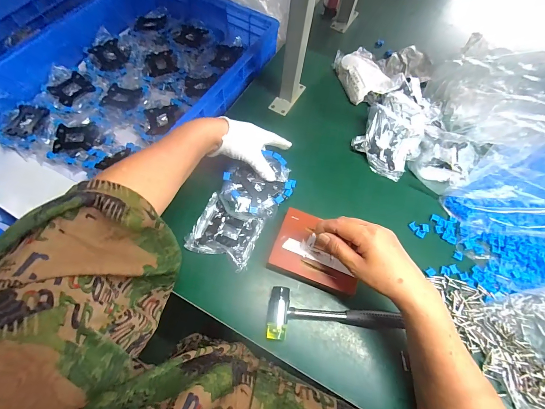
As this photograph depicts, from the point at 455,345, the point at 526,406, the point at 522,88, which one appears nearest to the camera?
the point at 455,345

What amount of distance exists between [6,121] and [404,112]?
31.73 inches

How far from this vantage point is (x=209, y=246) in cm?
45.6

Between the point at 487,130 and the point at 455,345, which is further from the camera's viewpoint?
the point at 487,130

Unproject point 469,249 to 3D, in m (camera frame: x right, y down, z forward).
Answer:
(0.344, 0.078, 0.487)

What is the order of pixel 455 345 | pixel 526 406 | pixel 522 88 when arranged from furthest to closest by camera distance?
1. pixel 522 88
2. pixel 526 406
3. pixel 455 345

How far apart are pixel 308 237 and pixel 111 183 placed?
28.5 cm

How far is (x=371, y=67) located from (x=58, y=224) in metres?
0.646

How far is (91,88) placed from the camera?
621 mm

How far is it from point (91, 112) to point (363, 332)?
0.680 meters

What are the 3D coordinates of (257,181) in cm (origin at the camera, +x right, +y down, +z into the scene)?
(-2.7, -4.0, 48.3)

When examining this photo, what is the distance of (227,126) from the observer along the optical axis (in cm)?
41.9

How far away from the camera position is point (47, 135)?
55.4cm

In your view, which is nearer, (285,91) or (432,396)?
(432,396)

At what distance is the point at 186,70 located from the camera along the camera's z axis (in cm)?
65.5

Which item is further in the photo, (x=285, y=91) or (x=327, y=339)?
(x=285, y=91)

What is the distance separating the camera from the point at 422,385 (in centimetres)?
34.6

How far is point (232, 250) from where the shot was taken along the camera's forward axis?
455 mm

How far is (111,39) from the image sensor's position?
0.663 metres

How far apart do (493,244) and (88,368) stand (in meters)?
0.602

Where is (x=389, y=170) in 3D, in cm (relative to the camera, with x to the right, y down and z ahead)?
(22.5, -6.5, 53.6)

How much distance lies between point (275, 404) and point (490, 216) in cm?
48.6

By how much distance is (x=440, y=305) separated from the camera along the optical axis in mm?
337
